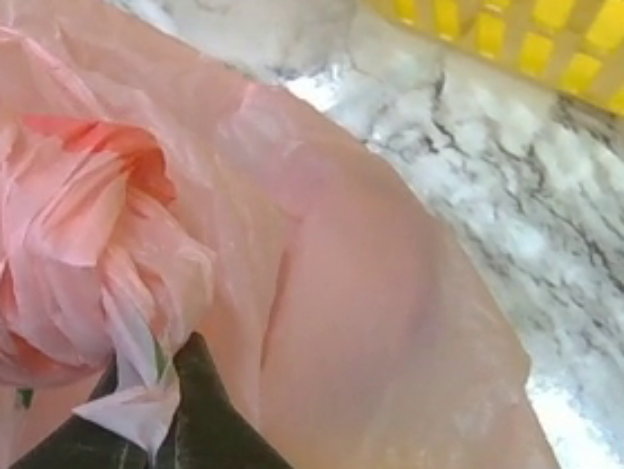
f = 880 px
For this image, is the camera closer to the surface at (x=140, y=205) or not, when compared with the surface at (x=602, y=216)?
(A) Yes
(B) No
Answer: A
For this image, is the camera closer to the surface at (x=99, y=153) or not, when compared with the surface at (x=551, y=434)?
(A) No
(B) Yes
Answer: B
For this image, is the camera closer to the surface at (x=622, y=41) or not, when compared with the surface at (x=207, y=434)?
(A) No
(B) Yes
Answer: A
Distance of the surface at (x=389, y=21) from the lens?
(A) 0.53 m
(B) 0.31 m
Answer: B
